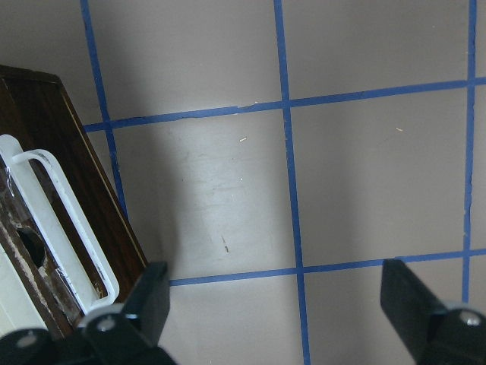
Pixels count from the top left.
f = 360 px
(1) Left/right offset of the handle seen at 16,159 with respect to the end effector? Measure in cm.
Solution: 22.0 cm to the left
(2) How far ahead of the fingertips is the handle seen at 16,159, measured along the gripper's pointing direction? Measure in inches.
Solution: 6.1 in
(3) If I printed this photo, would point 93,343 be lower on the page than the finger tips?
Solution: yes
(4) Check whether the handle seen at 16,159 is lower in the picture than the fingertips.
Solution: no
